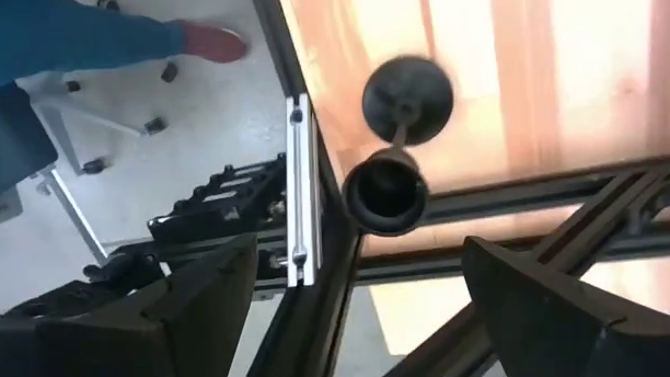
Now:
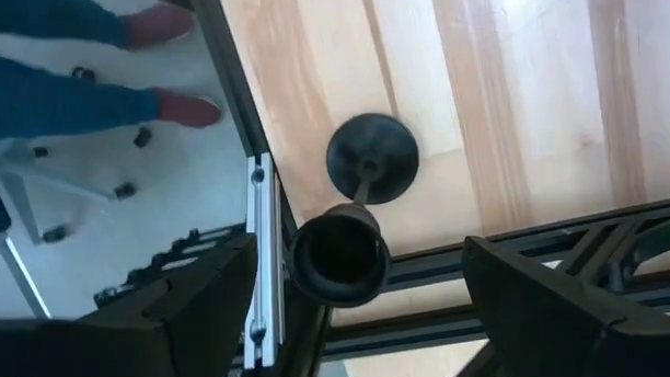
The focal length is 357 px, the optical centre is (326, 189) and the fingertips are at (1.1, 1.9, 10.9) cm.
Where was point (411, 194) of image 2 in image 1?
[443, 136]
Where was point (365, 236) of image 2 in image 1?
[407, 177]
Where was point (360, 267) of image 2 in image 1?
[402, 204]
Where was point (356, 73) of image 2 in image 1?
[396, 16]
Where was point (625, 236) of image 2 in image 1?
[650, 184]
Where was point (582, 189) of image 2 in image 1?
[617, 134]
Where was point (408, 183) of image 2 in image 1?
[442, 126]
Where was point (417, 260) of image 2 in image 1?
[451, 199]
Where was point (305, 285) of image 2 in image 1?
[354, 216]
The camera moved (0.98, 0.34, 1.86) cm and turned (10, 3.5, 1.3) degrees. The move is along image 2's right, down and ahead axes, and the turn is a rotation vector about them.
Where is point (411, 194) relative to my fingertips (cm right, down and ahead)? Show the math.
Match in image 1: (443, 136)
Lens distortion: small
Without the rotation = (443, 136) rotated by (-10, -3.5, -1.3) degrees = (418, 197)
Disparity in x = 418 - 411 = 7 px, too small to triangulate
Estimated depth ≈ 27.0 cm
Right of the camera = (x - centre x) · depth / focal length = (411 - 326) · 27.0 / 357 = 6.4 cm
Down from the camera = (y - centre y) · depth / focal length = (194 - 189) · 27.0 / 357 = 0.4 cm
Offset = (right, down, depth) - fingertips = (6.4, 0.4, 27.0) - (1.1, 1.9, 10.9) = (5.3, -1.5, 16.1) cm
Between the fingers? no
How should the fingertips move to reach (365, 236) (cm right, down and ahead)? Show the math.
Match in image 1: (407, 177)
Lens distortion: small
Without the rotation = (407, 177) rotated by (-10, -3.5, -1.3) degrees = (385, 238)
Disparity in x = 385 - 365 = 20 px
Pixels from centre = 385 - 326 = 59 px
Depth = (focal length · move right - pixels from centre · move ahead) / disparity = (357 · 0.98 - 59 · 1.86) / 20 = (349.86 - 109.74) / 20 = 240.12 / 20 = 12.0 cm
Right of the camera = (x - centre x) · depth / focal length = (365 - 326) · 12.0 / 357 = 1.3 cm
Down from the camera = (y - centre y) · depth / focal length = (236 - 189) · 12.0 / 357 = 1.6 cm
Offset = (right, down, depth) - fingertips = (1.3, 1.6, 12.0) - (1.1, 1.9, 10.9) = (0.2, -0.3, 1.1) cm
Between the fingers? maybe
